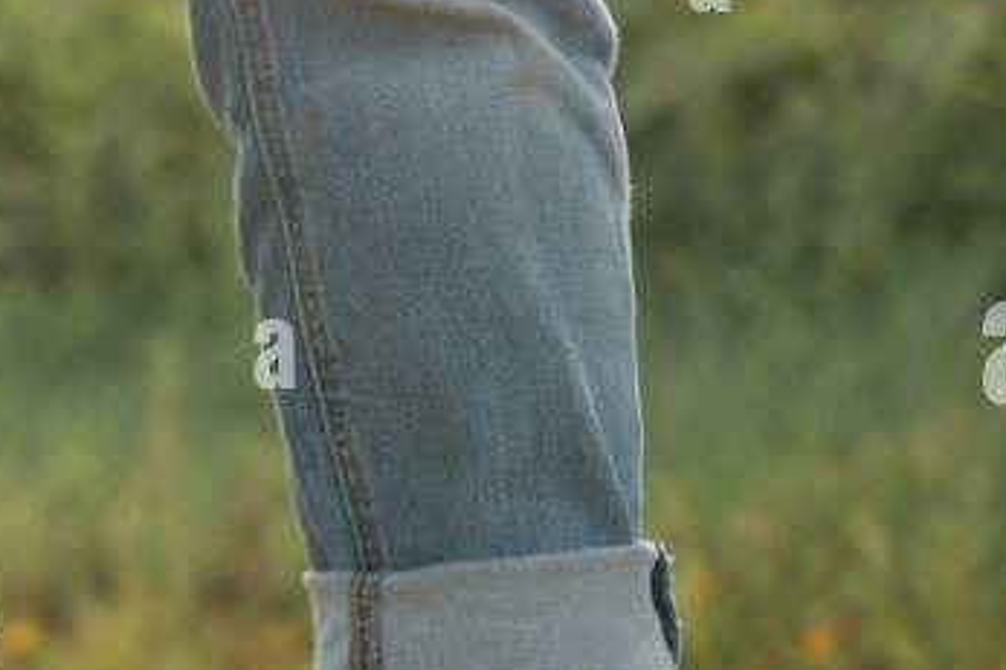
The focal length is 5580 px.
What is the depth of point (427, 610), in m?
1.89
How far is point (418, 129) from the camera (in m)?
1.88
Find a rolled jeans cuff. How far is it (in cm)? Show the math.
Location: (497, 633)
Edge pixels: (314, 654), (676, 613)
Size in the image = sqrt((676 - 314)^2 + (654 - 613)^2) = 364 px
Real size: about 12.3 cm
Distance from the camera = focal length * real size / size in the image = 5580 * 12.3 / 364 = 188.6 cm
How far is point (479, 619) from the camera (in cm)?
188.3
